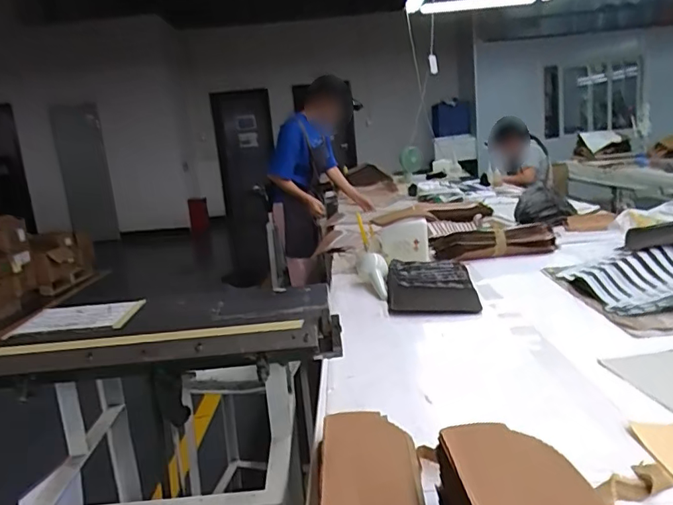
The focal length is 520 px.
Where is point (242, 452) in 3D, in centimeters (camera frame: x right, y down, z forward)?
(-31.2, 66.6, 173.3)

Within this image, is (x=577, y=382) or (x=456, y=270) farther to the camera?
(x=456, y=270)

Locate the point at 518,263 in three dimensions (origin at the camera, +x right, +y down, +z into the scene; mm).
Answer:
(580, 35, 1657)

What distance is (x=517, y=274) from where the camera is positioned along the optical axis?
1631mm

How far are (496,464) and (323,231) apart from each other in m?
2.50

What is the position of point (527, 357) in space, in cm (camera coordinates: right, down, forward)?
(36.9, 20.3, 100.7)

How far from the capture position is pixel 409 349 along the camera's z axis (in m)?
1.06

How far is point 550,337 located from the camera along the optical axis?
1075 mm

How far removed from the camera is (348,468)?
654 mm

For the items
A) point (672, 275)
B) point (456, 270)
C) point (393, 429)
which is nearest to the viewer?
point (393, 429)

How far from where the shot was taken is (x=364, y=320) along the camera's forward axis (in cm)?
127.9

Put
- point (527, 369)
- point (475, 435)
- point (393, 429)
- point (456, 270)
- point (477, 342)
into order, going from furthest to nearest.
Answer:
point (456, 270)
point (477, 342)
point (527, 369)
point (393, 429)
point (475, 435)

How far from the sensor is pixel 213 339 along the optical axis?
0.88 meters

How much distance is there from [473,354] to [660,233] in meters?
0.69

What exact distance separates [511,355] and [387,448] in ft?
1.49

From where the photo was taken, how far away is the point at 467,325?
1191mm

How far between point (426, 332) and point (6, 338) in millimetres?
807

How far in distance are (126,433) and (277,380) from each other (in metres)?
0.42

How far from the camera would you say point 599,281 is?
1.32 m

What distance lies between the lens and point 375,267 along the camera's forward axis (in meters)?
1.47

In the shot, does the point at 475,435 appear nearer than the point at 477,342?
Yes

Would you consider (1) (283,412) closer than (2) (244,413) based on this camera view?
Yes

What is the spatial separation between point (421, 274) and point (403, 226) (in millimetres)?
268
